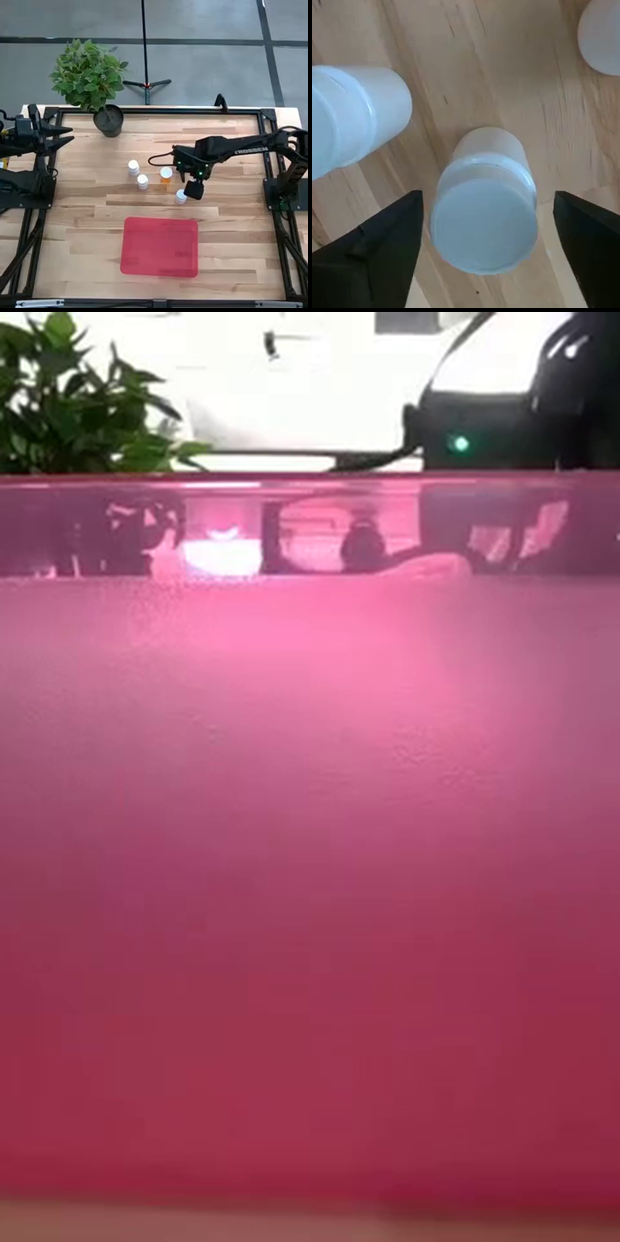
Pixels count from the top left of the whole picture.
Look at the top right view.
(1) Can you tell how far the white-capped bottle located at 485,200 is from the camera?
Solution: 86 mm.
(2) How far do I need to slide sideways to line up with the white-capped bottle located at 485,200?
Solution: Left 5 mm.
